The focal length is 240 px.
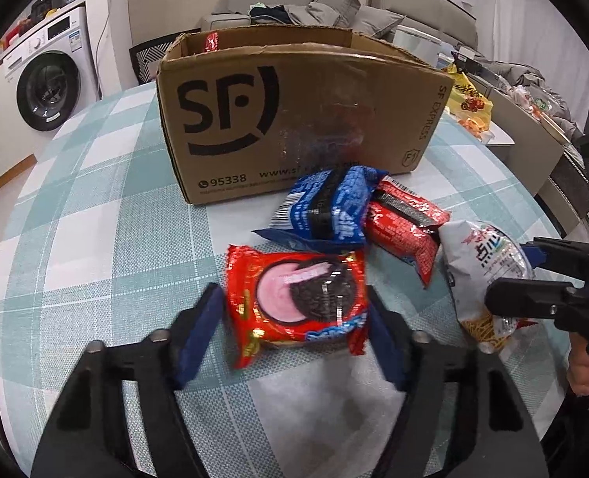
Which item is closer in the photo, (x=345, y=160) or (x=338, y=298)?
(x=338, y=298)

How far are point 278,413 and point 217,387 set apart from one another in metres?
0.033

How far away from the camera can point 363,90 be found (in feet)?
0.411

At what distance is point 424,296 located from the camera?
13.7cm

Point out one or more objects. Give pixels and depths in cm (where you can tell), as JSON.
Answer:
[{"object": "yellow bag", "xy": [469, 101], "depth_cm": 52.7}, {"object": "open SF cardboard box", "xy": [297, 113], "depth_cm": 12.8}, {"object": "red snack pack", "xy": [406, 226], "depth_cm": 14.1}, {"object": "sofa", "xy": [336, 10]}, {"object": "washing machine", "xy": [51, 85]}, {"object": "round table", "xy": [100, 222], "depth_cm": 15.1}]

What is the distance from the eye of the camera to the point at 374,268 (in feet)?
0.480

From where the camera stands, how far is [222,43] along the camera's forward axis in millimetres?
179

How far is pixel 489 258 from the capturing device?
4.08 inches

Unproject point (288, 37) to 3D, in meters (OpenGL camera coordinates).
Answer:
(-0.005, 0.216, -0.193)

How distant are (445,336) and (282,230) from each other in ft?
0.399

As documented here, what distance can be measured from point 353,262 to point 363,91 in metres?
0.104

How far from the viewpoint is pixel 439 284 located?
0.142m

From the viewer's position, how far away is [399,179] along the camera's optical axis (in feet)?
0.658

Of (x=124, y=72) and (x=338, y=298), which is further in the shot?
(x=124, y=72)

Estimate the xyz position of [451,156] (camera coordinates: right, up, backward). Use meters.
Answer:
(0.197, 0.099, -0.243)

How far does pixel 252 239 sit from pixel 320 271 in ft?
0.196

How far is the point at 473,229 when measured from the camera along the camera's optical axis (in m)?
0.117

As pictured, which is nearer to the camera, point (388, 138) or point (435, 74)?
point (435, 74)
